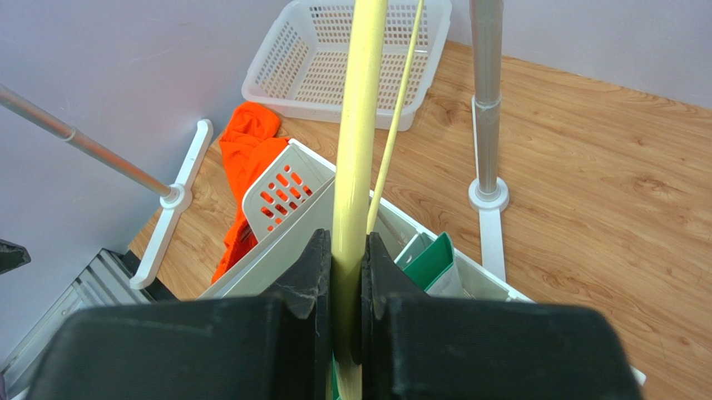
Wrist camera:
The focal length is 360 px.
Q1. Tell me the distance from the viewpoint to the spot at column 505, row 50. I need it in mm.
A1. 658 mm

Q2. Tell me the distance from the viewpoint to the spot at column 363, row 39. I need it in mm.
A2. 112 mm

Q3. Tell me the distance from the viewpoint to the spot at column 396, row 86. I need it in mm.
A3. 700 mm

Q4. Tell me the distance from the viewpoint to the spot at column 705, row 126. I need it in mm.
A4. 515 mm

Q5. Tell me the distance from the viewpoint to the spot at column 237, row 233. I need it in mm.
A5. 555 mm

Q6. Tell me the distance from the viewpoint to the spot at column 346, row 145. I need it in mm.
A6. 111 mm

